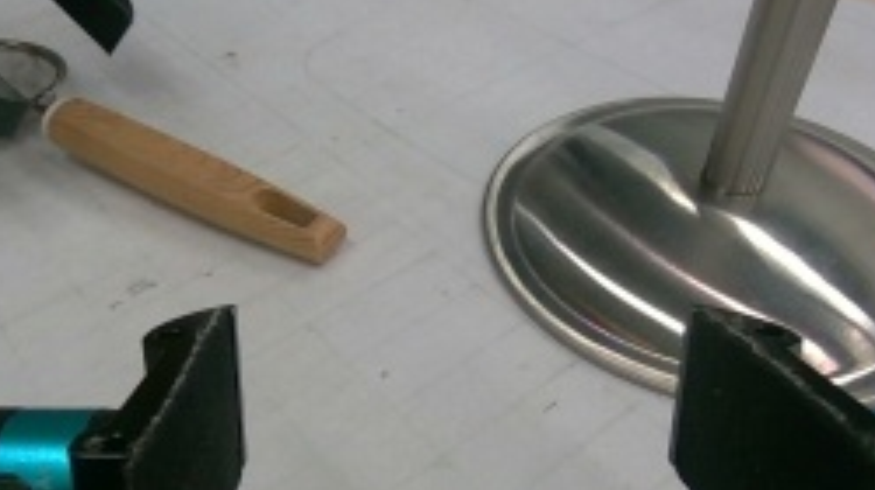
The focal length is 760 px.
### For a 1.4 in opening, is the wooden handle narrow enough? (yes/no)
yes

### From the camera, how far is the wooden handle?
That's 9.7 in.

